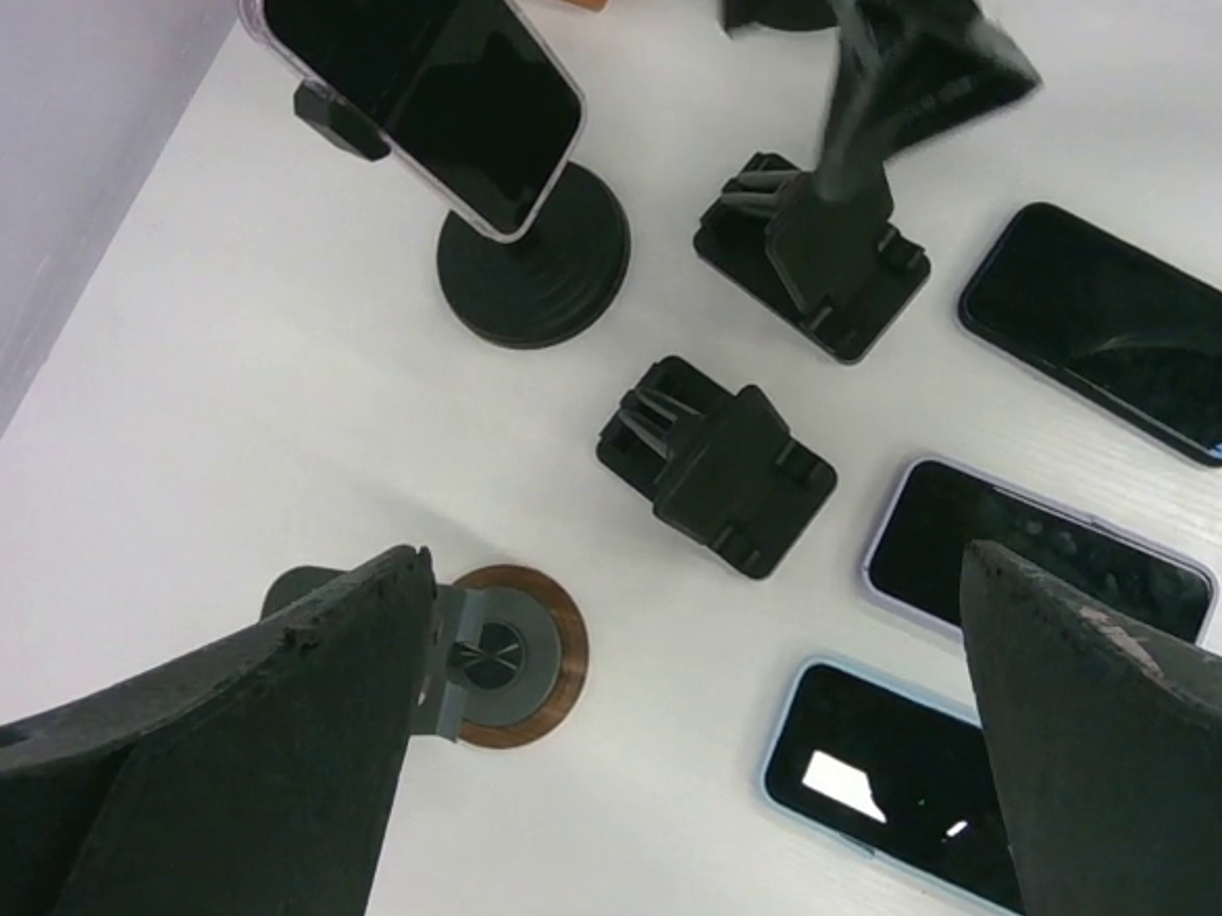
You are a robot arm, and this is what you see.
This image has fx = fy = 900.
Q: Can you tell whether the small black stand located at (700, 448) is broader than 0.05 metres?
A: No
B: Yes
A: B
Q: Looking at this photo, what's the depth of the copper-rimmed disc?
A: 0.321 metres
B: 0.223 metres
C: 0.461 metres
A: C
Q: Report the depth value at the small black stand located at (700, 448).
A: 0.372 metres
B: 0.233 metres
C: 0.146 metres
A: A
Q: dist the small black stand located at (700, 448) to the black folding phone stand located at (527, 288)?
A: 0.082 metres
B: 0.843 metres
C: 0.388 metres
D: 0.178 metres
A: D
